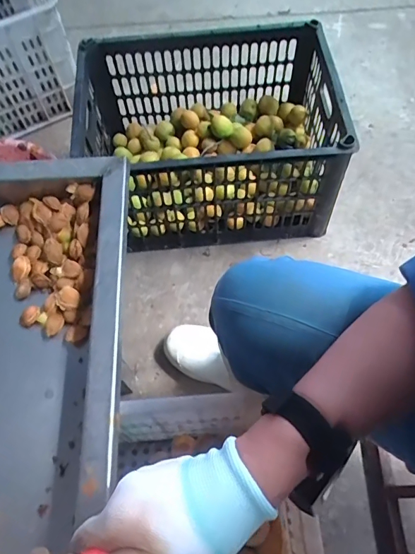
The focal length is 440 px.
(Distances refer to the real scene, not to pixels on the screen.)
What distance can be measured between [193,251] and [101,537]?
0.727m

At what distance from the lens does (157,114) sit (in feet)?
3.437

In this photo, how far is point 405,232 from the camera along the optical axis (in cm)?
95.4

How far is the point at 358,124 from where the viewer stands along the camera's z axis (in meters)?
1.076

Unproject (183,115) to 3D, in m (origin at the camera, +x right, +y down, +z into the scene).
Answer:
(-0.055, -0.367, 0.998)

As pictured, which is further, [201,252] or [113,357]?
[201,252]

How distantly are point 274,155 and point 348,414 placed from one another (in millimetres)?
518

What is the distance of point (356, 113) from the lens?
1.066 meters

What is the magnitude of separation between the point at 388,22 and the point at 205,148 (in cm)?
69.8

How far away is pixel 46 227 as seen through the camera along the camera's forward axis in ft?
1.651

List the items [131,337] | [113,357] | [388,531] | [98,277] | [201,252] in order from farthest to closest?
[201,252], [131,337], [388,531], [98,277], [113,357]

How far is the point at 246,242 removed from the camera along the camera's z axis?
0.963 meters

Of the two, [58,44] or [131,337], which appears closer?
[131,337]

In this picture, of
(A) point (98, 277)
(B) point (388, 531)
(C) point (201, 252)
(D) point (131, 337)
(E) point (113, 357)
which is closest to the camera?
(E) point (113, 357)

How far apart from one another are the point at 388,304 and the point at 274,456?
15.0 cm

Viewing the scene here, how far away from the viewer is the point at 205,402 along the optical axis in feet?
1.836

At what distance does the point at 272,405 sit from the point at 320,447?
0.043m

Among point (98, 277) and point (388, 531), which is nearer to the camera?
point (98, 277)

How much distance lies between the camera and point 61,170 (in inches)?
19.55

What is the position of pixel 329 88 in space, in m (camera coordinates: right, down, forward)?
(0.225, -0.348, 0.812)

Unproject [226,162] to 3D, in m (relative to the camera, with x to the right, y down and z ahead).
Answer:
(0.032, -0.191, 0.734)

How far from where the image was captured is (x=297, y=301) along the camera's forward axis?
38.5 cm

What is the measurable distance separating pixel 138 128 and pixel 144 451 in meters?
0.715
